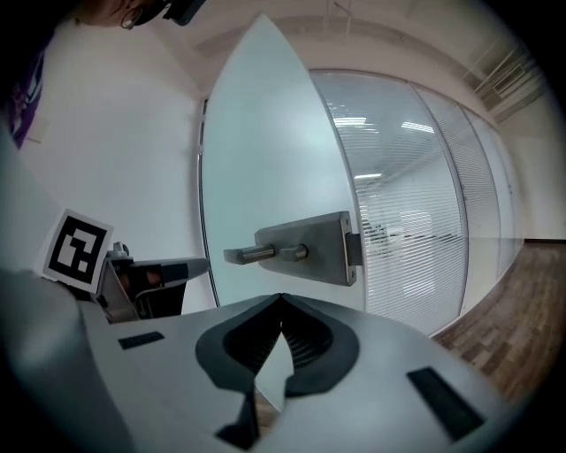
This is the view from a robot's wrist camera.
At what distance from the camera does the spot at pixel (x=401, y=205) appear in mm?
Depth: 643 mm.
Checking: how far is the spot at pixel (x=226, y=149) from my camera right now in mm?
Depth: 813 mm.
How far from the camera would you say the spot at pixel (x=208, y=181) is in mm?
Around 826 mm.
